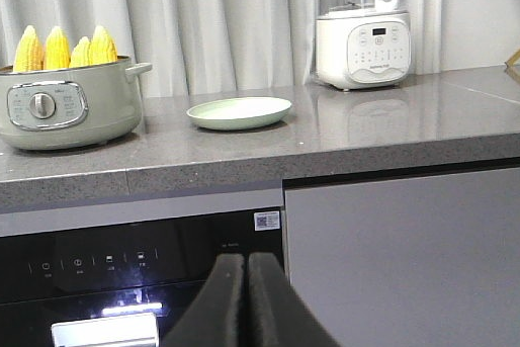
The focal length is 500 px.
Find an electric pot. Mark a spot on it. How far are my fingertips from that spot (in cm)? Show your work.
Where the fingertips would meet: at (247, 292), depth ≈ 12.0 cm
Electric pot: at (66, 107), depth ≈ 79.7 cm
Forward = object depth - fingertip depth = 79.7 - 12.0 = 67.7 cm
Right of the fingertips ≈ -28.7 cm
Down from the fingertips ≈ -12.4 cm
Distance = √(forward² + right² + down²) = √(67.7² + (-28.7)² + (-12.4)²) = 74.6 cm
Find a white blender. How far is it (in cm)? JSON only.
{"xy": [362, 21], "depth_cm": 112.8}
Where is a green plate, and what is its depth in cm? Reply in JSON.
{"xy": [243, 109], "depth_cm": 102.5}
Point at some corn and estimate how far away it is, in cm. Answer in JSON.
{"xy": [29, 54], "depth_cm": 91.7}
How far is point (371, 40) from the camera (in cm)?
113.4
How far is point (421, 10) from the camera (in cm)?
131.9
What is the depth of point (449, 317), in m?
0.866
